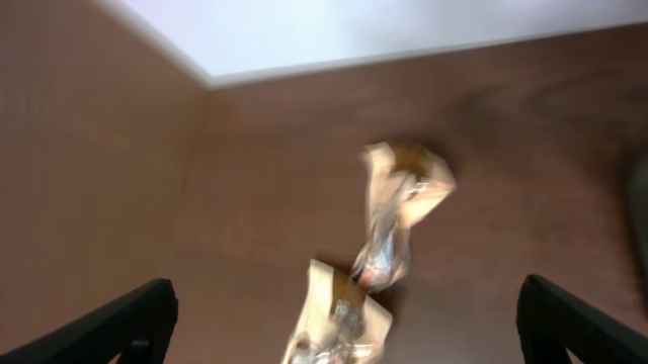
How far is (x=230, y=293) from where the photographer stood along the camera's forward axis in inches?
21.19

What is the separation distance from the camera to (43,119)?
1.506 ft

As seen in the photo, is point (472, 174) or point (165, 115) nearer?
point (472, 174)

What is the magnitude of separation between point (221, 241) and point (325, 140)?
25.5cm

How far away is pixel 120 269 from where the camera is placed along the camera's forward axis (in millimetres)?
560

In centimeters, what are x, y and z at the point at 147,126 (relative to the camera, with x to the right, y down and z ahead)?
(-32.6, -10.2, 59.5)

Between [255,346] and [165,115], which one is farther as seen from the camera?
[165,115]

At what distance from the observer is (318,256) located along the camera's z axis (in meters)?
0.496

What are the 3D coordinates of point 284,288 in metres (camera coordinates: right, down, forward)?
(-0.064, 0.162, 0.502)

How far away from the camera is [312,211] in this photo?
1.715 feet

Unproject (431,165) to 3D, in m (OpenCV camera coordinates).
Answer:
(0.123, -0.020, 0.380)

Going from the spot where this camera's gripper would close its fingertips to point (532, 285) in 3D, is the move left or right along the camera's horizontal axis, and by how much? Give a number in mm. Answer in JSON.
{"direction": "right", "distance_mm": 56}

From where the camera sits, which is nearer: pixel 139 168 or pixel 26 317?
pixel 26 317

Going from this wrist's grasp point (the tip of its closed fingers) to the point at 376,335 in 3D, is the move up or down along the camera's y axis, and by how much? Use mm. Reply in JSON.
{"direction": "down", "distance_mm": 143}

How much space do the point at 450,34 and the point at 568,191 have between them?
27.7 cm

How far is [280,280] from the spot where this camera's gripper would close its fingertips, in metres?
0.435

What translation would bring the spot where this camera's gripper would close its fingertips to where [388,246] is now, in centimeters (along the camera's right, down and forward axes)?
(7.6, 4.2, 30.1)

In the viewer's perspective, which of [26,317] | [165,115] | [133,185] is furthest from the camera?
[165,115]

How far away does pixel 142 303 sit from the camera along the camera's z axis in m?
0.080

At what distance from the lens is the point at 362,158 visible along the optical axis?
20.30 inches

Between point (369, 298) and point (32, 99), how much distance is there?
526 mm

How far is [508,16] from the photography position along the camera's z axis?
1.467 ft

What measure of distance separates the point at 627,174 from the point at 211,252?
0.601 meters

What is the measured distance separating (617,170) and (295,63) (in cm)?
51.3

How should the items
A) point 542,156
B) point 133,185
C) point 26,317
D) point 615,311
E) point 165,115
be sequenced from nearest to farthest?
1. point 615,311
2. point 542,156
3. point 26,317
4. point 133,185
5. point 165,115

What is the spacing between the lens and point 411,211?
40.8cm

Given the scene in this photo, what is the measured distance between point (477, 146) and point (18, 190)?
0.627 meters
